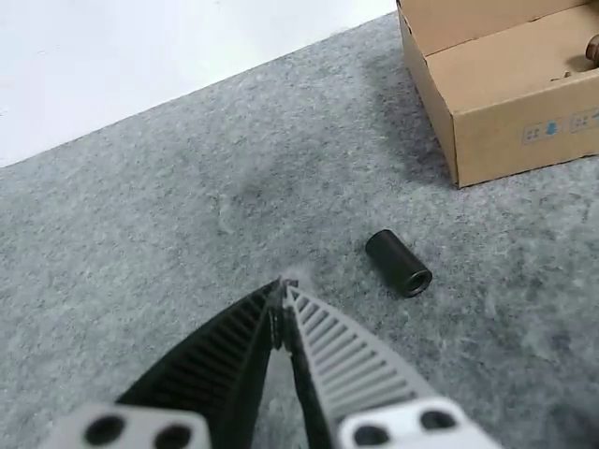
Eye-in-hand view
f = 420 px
Query: Check whether the distance from the camera to the spot at pixel (452, 419) exceeds 10 centimetres. Write 1 for yes and 0 for no.
Result: 0
Query: What's the additional depth of the spot at pixel (216, 123) compared with the spot at pixel (396, 430)?
Result: Close to 30.2 centimetres.
Query: In this picture, how far from the camera is the spot at pixel (406, 411)?
Result: 7.8 centimetres, roughly.
Query: I want to know how far the sleeve at (400, 265) is from the camera.
Result: It's roughly 20.3 centimetres from the lens.
